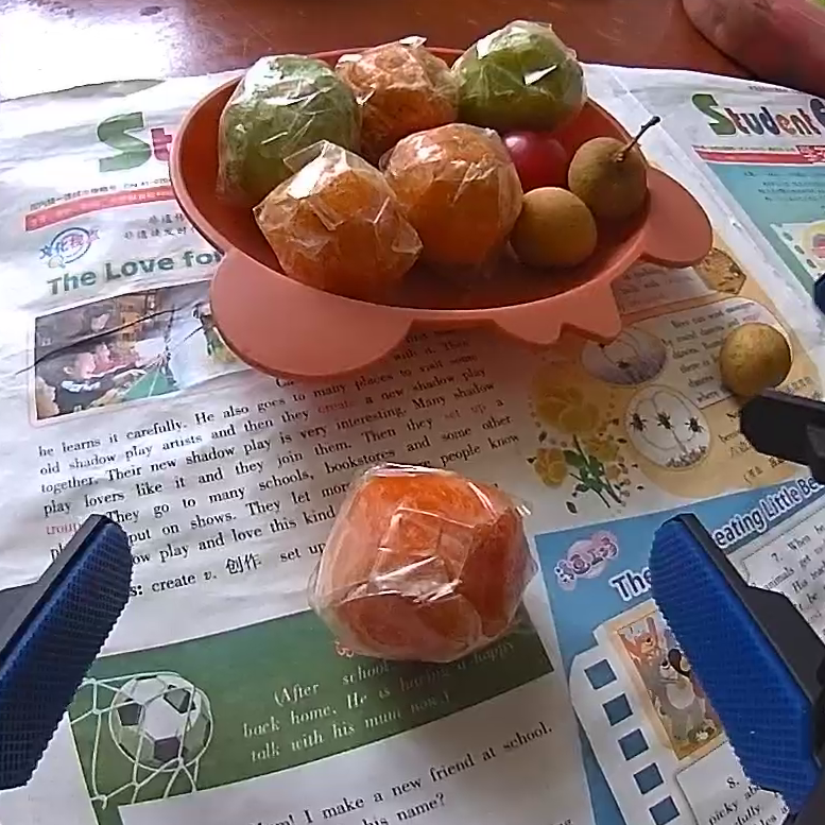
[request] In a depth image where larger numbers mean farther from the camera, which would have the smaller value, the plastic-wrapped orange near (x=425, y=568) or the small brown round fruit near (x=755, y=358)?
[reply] the plastic-wrapped orange
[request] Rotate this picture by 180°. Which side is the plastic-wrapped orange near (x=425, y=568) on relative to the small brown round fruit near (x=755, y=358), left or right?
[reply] right
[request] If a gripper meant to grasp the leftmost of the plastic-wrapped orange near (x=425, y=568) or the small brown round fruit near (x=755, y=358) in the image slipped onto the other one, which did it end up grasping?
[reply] the small brown round fruit
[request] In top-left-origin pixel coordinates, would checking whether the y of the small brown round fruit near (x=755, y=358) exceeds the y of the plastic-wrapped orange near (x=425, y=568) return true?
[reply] no
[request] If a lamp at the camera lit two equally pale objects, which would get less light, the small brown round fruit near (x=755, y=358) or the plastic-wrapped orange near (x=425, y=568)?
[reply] the small brown round fruit
